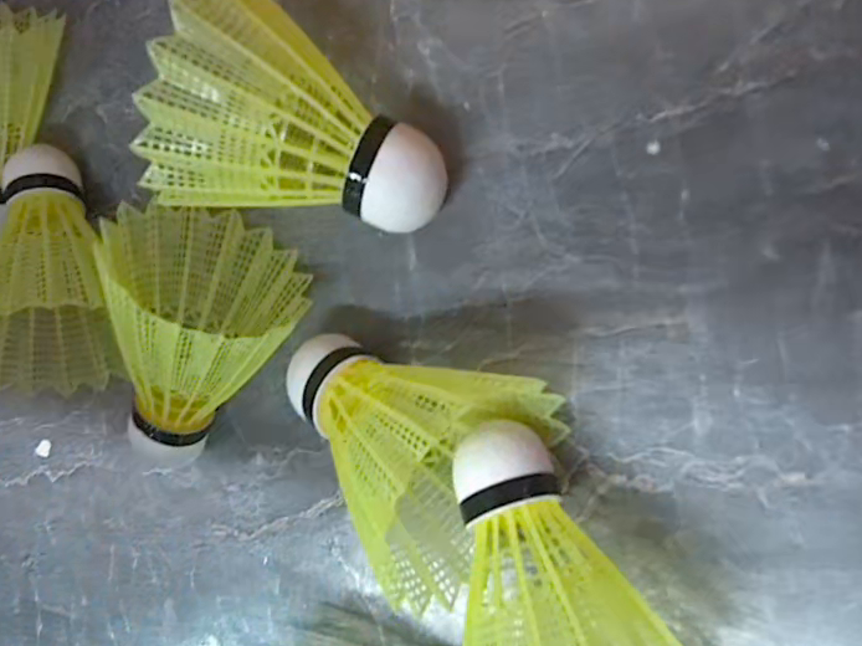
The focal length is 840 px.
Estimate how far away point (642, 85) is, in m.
0.212
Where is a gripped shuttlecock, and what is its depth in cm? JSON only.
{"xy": [256, 124], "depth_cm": 22.0}
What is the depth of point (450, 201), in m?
0.241
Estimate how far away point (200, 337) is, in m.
0.237
